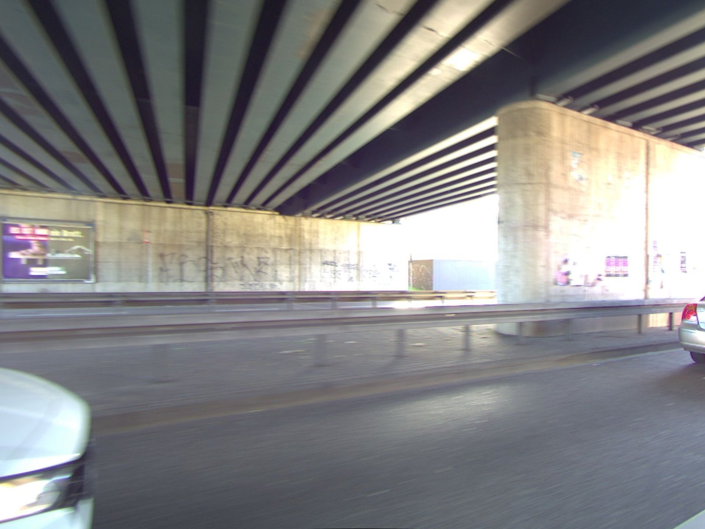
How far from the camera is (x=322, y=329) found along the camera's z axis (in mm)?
5529

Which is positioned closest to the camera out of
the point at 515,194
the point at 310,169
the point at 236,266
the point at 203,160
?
the point at 515,194

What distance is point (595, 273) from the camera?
9.77 metres

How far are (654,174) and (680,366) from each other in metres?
6.45

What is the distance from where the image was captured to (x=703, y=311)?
6313 millimetres

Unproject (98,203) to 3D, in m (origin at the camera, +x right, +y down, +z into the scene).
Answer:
(-12.68, -2.93, 22.13)

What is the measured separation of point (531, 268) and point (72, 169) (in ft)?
65.9

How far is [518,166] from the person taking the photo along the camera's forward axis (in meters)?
8.93

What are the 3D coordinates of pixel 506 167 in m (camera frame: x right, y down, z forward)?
(3.26, -1.97, 9.07)

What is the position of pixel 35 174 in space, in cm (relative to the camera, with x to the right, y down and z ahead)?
(-1347, -368, 1891)

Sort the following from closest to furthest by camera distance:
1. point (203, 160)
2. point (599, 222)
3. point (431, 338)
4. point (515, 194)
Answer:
point (431, 338), point (515, 194), point (599, 222), point (203, 160)

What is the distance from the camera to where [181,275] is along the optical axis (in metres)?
24.0

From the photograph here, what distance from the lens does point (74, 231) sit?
21.6 meters

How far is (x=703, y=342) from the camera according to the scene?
624 cm

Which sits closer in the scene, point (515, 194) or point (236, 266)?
point (515, 194)

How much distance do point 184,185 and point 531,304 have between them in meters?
21.9

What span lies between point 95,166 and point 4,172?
3319 mm

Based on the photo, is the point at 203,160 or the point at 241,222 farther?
the point at 241,222

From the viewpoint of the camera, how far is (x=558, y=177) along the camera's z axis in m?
9.16

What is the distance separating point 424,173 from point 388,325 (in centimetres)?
1275

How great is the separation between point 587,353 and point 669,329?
4.14ft

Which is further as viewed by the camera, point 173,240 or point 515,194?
point 173,240

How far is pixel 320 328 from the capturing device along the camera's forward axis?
5.43 metres
